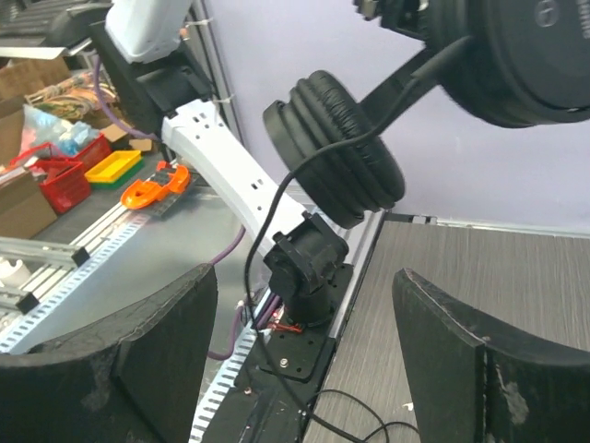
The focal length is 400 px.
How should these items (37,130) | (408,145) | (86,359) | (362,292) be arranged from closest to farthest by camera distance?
1. (86,359)
2. (362,292)
3. (408,145)
4. (37,130)

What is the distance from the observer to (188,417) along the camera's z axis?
116 mm

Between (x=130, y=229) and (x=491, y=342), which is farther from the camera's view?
(x=130, y=229)

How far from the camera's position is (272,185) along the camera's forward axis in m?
0.468

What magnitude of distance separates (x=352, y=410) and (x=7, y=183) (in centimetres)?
255.5

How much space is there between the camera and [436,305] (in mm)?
100

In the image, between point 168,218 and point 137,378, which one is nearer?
point 137,378

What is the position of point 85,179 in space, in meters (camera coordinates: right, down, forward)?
(-1.409, -0.283, 2.736)

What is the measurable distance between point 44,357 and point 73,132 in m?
3.205

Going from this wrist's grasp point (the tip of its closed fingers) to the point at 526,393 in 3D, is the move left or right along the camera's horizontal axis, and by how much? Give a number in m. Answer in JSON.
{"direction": "right", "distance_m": 0.030}

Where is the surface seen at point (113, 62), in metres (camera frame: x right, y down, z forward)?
(-0.194, -0.171, 0.437)

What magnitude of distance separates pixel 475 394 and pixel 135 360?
2.63 inches

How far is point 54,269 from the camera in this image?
0.750m

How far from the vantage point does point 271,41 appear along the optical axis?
26.19 inches

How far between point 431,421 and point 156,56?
0.465m

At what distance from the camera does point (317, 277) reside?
1.461ft

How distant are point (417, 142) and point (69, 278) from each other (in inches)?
25.73

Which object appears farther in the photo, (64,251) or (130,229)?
(130,229)

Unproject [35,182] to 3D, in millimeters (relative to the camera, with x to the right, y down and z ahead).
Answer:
(-1536, -232, 2414)

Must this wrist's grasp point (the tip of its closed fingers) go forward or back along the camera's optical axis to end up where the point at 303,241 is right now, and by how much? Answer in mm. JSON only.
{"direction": "forward", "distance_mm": 302}

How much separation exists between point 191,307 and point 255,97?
0.675 m

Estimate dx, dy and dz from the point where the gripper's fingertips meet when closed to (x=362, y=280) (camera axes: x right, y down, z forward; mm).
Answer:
(98, 67, 438)

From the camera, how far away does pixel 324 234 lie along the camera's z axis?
46.3cm

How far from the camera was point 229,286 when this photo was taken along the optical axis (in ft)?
2.039

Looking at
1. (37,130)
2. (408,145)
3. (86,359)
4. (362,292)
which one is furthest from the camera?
(37,130)

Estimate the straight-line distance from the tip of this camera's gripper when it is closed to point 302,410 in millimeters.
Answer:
345

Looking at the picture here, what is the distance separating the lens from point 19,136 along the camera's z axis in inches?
114.30
